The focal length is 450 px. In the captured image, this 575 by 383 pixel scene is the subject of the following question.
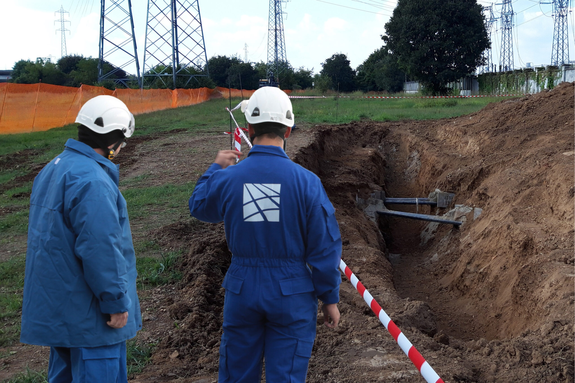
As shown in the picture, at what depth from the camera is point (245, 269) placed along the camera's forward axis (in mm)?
2314

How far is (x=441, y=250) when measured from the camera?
9.05 metres

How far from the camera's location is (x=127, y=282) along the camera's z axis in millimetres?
2414

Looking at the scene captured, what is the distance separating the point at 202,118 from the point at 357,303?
62.5 feet

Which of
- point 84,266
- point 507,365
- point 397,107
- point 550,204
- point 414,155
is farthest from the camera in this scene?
point 397,107

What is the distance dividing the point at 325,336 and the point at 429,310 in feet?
6.26

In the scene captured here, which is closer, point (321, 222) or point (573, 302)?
point (321, 222)

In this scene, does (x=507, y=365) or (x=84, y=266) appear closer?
(x=84, y=266)

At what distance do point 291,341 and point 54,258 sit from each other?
127 centimetres

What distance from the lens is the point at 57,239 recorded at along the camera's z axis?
2250 millimetres

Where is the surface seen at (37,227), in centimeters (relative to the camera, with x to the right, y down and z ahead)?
(-128, 19, 230)

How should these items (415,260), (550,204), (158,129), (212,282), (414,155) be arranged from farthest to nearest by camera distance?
1. (158,129)
2. (414,155)
3. (415,260)
4. (550,204)
5. (212,282)

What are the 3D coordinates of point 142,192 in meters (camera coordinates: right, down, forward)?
(-2.99, 0.03, 9.27)

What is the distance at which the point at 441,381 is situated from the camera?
8.89ft

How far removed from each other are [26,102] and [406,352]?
19.3m

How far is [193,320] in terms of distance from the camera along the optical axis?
14.4 ft

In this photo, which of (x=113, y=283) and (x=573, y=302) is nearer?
(x=113, y=283)

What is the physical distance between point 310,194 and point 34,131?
1896 centimetres

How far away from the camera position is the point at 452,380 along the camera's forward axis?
3.42 meters

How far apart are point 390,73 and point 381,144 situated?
142 feet

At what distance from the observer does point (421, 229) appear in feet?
36.6

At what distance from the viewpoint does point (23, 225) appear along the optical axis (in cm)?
758

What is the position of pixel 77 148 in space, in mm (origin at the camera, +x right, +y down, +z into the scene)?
(-1127, -230, 2412)
